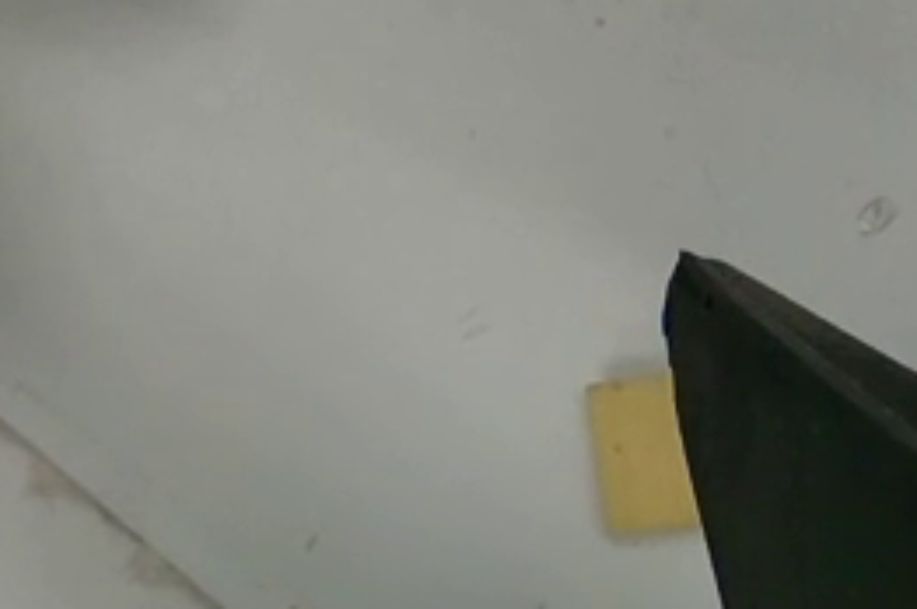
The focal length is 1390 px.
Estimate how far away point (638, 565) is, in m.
0.298
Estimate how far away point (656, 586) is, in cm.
29.6
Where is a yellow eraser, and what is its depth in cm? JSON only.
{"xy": [638, 453], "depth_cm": 29.3}
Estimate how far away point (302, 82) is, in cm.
37.0
